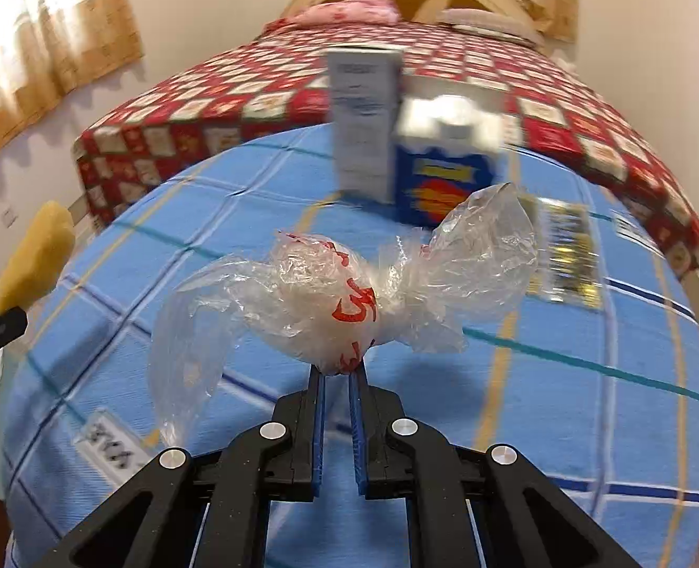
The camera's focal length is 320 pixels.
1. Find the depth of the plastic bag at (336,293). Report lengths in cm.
Looks like 10.2 cm.
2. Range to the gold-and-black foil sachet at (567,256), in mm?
218 mm from the camera.
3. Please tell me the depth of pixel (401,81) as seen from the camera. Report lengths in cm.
Depth: 20.1 cm.
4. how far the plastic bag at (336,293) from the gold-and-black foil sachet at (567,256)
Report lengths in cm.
approx 21.6 cm
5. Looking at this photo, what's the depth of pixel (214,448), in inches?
Somewhere near 5.8 in.
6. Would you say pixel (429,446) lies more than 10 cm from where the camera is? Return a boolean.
false
